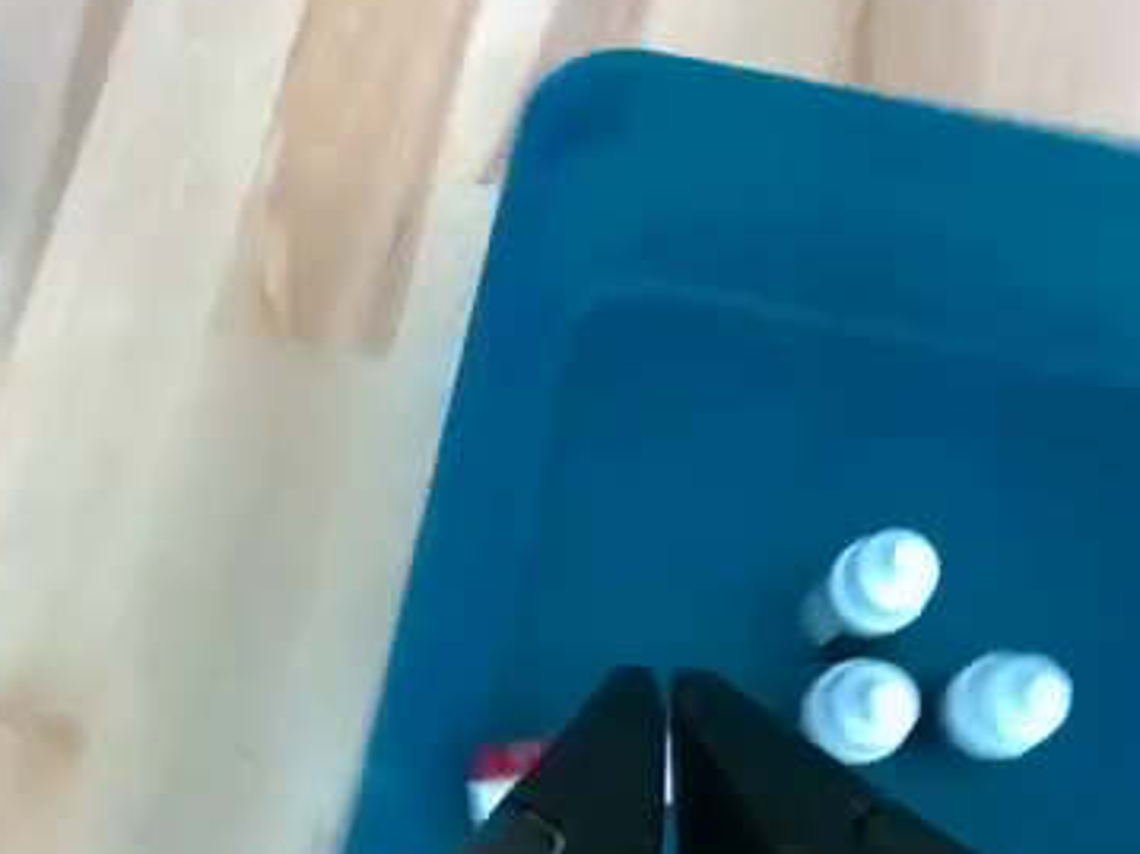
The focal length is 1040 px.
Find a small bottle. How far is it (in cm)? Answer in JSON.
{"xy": [1011, 690], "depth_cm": 19.1}
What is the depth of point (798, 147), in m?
0.196
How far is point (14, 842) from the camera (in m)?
0.210
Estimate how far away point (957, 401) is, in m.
0.236
